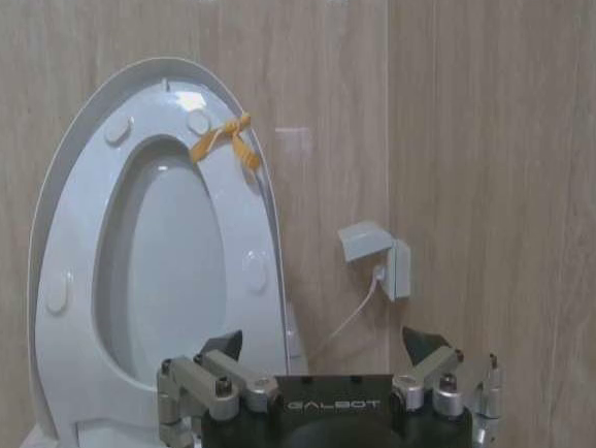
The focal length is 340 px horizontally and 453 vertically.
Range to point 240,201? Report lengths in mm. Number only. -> 528
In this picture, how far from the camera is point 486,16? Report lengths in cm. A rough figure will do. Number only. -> 49
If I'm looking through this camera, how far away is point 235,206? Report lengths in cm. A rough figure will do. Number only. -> 53
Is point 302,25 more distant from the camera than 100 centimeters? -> No.
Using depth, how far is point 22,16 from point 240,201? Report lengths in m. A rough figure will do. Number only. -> 0.69
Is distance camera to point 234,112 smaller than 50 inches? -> Yes.
